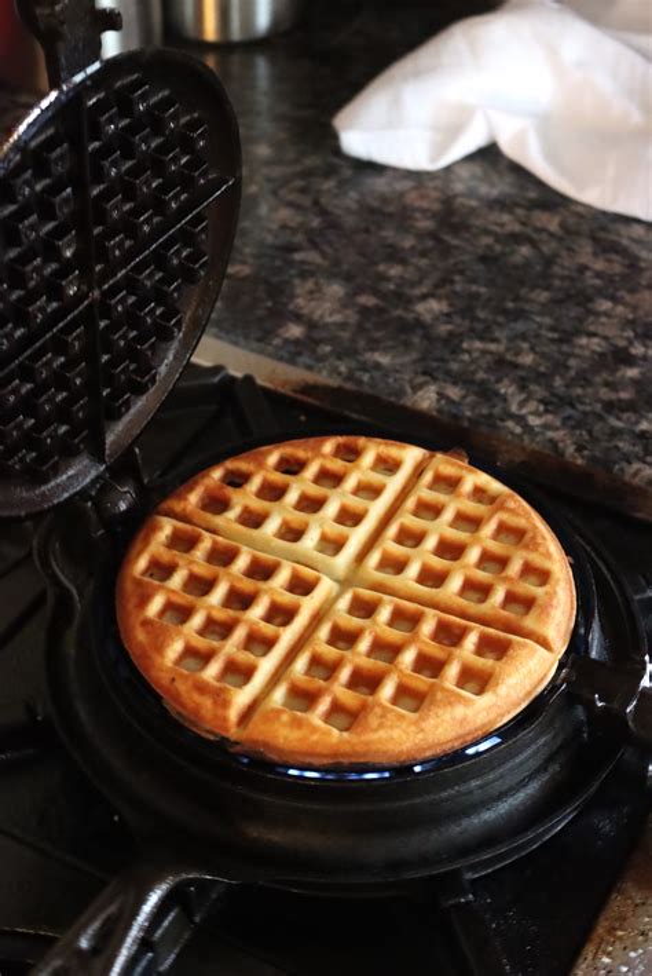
(1) Calculate the distance from the spot at (163, 446) to the waffle iron hinge at (121, 493). In mm, please. Leave out the unit.
Solution: 115
(2) Calculate the distance from the round waffle at (344, 602) to the spot at (391, 534). In mm, please. Leave out the unit.
Solution: 45
(3) Calculate the distance from the spot at (399, 620) to the spot at (482, 393). In mm, please. Leave out the unit.
Solution: 205
(4) How far into the scene is the spot at (482, 393), counting from the camera? In mm, please. Leave out the unit.
Solution: 856
(5) What's the depth to the round waffle at (344, 602)? In mm, please. Leave out the unit.
Solution: 685
